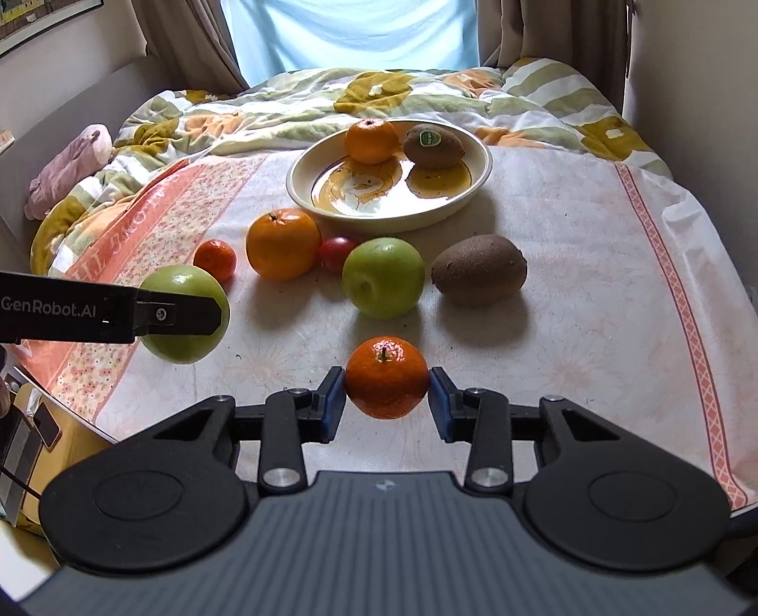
What's the depth to the kiwi at [480, 270] (mm)? A rough figure will do.
Answer:
The camera is 218mm from the kiwi at [480, 270].
What would you say the width of the green apple at [383, 272] is (mm)? A rough figure will do.
Answer:
Somewhere near 53mm.
how far is the green sticker at [430, 138] from the green apple at [383, 272] in real life
Measure in mm. A rough figure will do.
Answer:
The distance is about 180mm.
